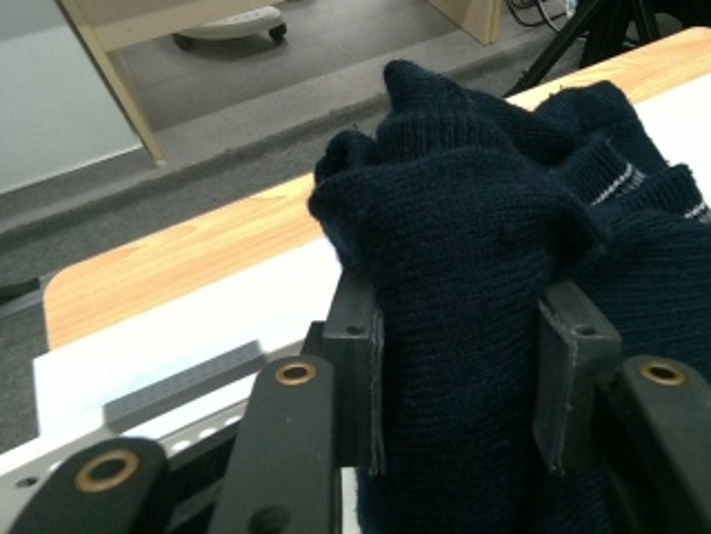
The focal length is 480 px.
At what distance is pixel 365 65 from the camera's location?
63.37 inches

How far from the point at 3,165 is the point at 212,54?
779 millimetres

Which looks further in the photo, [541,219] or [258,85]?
[258,85]

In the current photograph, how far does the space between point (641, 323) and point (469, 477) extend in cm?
6.1

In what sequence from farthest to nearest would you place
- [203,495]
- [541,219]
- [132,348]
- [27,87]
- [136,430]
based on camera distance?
[27,87] > [132,348] > [136,430] > [541,219] > [203,495]

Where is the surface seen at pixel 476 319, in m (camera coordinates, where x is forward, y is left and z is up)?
(0.084, -0.022, -0.009)

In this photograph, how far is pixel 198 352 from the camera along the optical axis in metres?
0.349

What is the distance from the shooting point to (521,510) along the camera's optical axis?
8.8cm

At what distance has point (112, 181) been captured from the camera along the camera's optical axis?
1382 millimetres

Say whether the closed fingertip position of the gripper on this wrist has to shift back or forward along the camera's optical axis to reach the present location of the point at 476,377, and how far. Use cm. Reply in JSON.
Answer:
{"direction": "back", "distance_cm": 2.9}

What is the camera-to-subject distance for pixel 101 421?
0.238m

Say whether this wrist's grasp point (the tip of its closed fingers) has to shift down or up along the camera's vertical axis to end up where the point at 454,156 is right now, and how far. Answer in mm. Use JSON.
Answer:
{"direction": "up", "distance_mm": 28}

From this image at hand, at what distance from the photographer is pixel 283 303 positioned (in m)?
0.366

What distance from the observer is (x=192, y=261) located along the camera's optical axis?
0.424m

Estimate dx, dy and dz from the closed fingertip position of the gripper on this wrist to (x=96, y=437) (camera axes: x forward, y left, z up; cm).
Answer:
(12.8, 14.2, -7.3)

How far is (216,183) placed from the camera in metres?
1.343

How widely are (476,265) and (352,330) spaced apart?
0.082ft

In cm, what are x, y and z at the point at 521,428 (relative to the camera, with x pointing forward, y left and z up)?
(8.6, -3.1, -3.0)

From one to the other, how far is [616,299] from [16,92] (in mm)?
1368

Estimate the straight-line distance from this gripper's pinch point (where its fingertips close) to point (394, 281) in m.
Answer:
0.029

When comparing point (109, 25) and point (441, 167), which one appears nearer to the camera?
point (441, 167)

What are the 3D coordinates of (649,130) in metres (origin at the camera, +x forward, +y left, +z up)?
(0.437, -0.283, 0.132)

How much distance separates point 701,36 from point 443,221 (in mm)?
681

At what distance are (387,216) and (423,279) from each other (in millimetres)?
13

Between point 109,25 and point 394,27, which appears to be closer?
point 109,25

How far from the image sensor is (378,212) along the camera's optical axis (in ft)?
0.284

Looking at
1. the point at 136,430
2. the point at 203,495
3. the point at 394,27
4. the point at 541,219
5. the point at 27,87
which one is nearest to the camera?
the point at 203,495
